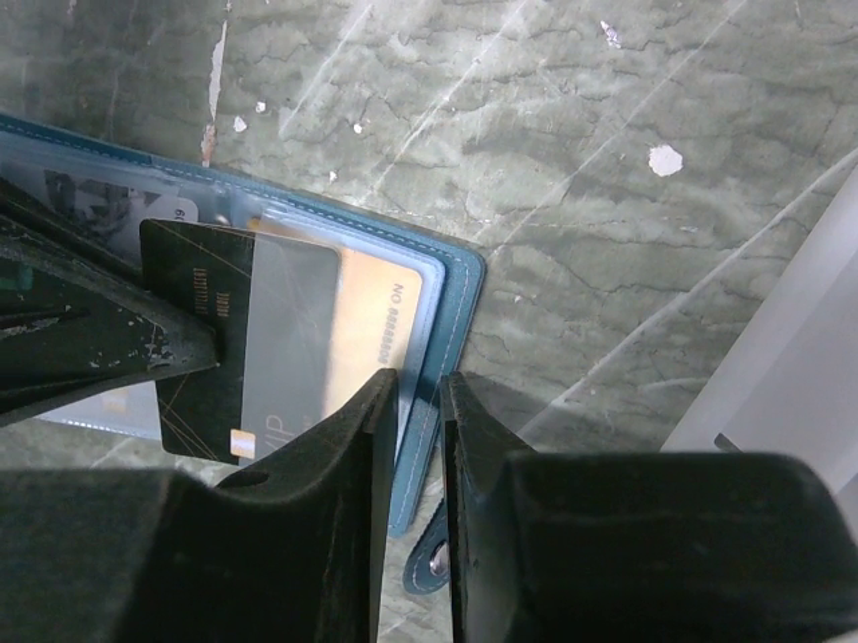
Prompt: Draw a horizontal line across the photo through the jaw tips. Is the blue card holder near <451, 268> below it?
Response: Nope.

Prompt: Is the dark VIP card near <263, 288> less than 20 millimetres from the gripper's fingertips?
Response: Nope.

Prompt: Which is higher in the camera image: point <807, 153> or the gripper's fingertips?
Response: Point <807, 153>.

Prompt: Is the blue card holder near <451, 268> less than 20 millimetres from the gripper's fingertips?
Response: Nope.

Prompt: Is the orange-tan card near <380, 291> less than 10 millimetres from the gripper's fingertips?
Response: Nope.

